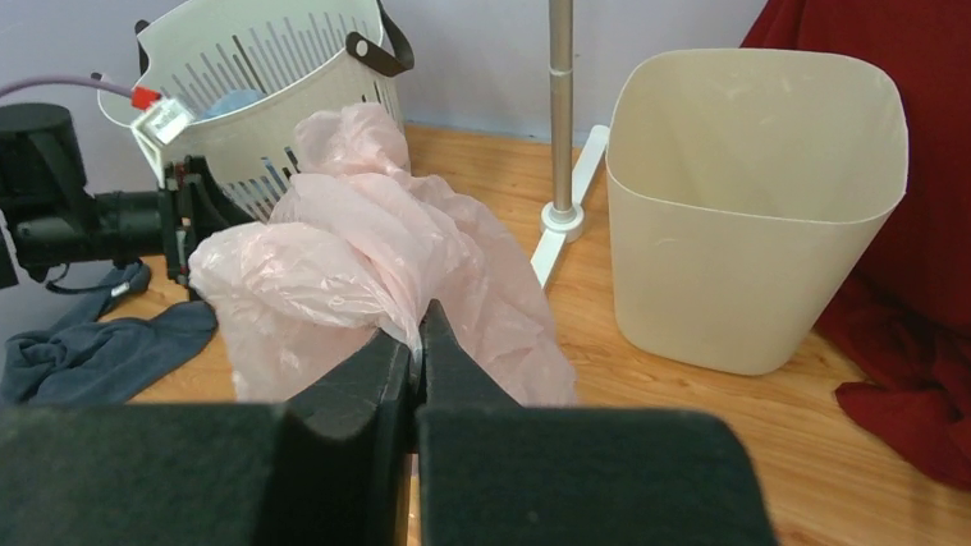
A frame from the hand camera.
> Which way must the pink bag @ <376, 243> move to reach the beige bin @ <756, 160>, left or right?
right
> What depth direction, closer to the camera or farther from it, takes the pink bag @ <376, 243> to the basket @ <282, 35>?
farther
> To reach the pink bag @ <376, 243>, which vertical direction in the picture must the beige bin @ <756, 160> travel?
down
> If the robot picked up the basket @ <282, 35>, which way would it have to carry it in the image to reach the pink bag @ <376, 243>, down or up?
down
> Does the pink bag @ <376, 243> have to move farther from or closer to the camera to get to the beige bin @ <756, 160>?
farther
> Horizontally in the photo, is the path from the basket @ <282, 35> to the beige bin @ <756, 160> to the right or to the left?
right
